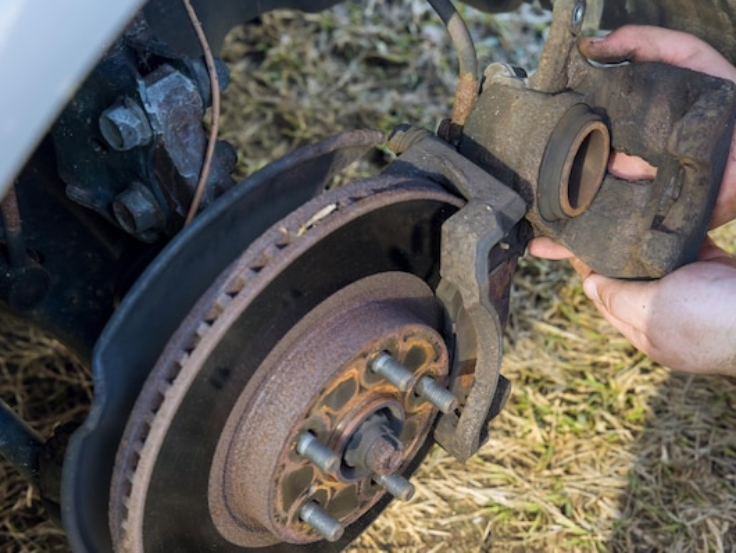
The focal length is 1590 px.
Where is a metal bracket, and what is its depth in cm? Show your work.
Position in the image: (470, 281)
Opposite edges: (447, 145), (481, 445)
Size in the image = √((481 - 447)² + (445 - 145)²) = 302 px
Real size ≈ 18.8 cm
Depth = focal length · real size / size in the image = 1590 · 18.8 / 302 = 99.0 cm
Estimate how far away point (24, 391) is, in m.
1.332
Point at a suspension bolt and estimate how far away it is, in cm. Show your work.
Position in the image: (125, 125)
Opposite edges: (104, 111), (149, 142)
Size in the image = √((149 - 104)² + (142 - 111)²) = 55 px
Real size ≈ 3.2 cm
Depth = focal length · real size / size in the image = 1590 · 3.2 / 55 = 92.5 cm
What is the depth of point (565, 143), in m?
1.008
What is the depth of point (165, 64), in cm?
95.7
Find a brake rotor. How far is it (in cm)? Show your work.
Position in the image: (296, 382)
Opposite edges: (168, 549), (440, 188)
Size in the image = √((440 - 168)² + (549 - 188)²) = 452 px
Real size ≈ 26.4 cm
Depth = focal length · real size / size in the image = 1590 · 26.4 / 452 = 92.9 cm
